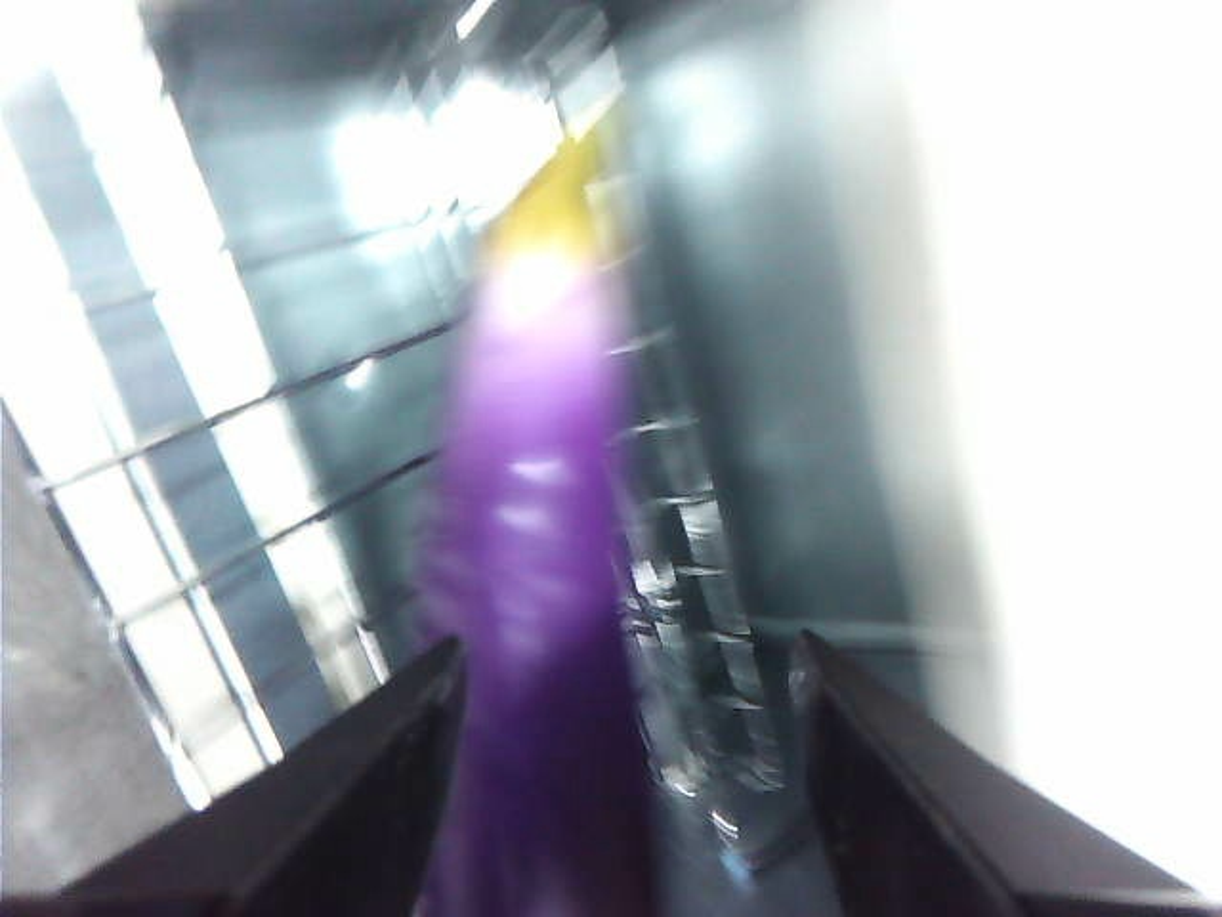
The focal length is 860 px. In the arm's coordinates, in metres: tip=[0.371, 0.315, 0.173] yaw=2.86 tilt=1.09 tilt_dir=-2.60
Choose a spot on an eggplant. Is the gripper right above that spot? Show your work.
Eggplant: pixel (537, 633)
Where the gripper would land: (478, 673)
Offset right in the picture ≈ 0.006 m
Offset up in the picture ≈ 0.007 m
Picture right, in the arm's axes = (cos(yaw), sin(yaw)) = (cos(2.86), sin(2.86)) = (-0.961, 0.278)
Picture up, in the arm's axes = (-sin(yaw), cos(yaw)) = (-0.278, -0.961)
Move = offset right × picture right + offset up × picture up = 0.006 × (-0.961, 0.278) + 0.007 × (-0.278, -0.961) = (-0.008, -0.005) m
Target = tip + move = (0.371, 0.315) + (-0.008, -0.005) = (0.363, 0.310) m
Length of the move = √((-0.008)² + (-0.005)²) = 0.009 m
Lined up (within 0.02 m)? 0.009 < 0.02, so yes
